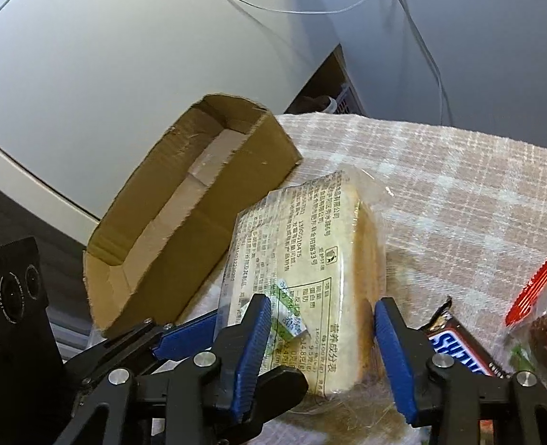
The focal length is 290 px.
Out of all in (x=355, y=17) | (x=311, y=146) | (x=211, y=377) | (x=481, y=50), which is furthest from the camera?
(x=355, y=17)

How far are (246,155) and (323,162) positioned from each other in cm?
7.1

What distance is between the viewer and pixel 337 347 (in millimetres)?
98

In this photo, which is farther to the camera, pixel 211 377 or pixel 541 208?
pixel 541 208

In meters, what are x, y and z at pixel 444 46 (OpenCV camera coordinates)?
(0.332, -0.369, 0.448)

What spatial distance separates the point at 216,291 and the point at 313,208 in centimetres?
15.4

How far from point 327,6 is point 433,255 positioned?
63.0cm

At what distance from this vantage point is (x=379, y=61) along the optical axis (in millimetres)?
597

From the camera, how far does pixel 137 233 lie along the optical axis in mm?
367

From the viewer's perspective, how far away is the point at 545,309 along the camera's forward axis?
0.10 metres

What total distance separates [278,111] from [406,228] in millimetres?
446

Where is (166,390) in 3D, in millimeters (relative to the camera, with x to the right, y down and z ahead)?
(-31, 44, 67)

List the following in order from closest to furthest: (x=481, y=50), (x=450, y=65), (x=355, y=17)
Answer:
(x=481, y=50), (x=450, y=65), (x=355, y=17)

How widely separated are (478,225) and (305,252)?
0.12 metres

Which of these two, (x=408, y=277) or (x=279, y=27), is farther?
(x=279, y=27)

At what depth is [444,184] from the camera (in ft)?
0.60

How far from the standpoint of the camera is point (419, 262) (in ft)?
0.56

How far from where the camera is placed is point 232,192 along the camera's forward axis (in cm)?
24.1

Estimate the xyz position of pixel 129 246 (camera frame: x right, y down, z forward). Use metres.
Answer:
(-0.198, 0.031, 0.367)

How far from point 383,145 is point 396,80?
52.3 cm

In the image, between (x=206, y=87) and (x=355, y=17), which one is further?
(x=355, y=17)

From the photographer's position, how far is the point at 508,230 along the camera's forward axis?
0.14 meters

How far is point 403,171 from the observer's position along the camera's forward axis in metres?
0.21
